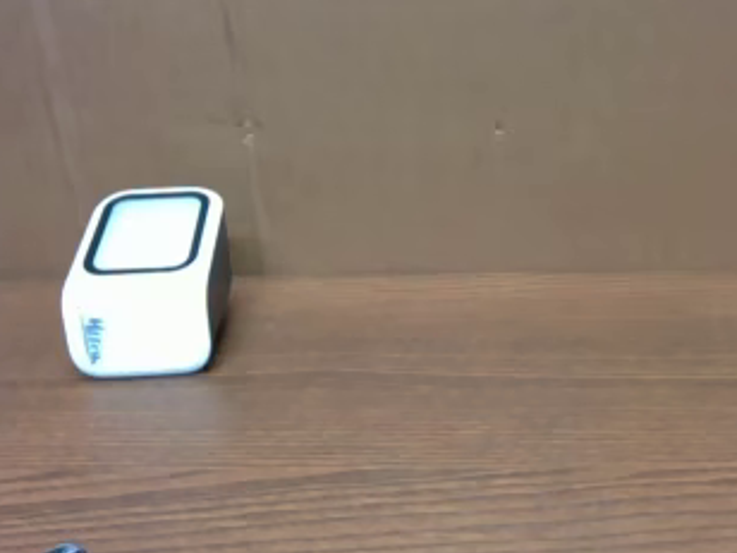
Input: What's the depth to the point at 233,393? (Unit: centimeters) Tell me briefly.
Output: About 49.4 cm from the camera.
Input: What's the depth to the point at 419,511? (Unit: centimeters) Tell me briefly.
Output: Close to 37.4 cm.
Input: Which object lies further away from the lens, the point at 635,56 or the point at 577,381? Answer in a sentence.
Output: My answer is the point at 635,56.
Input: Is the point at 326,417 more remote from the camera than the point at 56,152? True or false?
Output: False.
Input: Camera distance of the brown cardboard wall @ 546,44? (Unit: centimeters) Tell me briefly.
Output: Roughly 55.5 cm from the viewpoint.
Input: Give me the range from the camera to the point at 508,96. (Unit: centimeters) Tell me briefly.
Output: Looks like 57.5 cm.
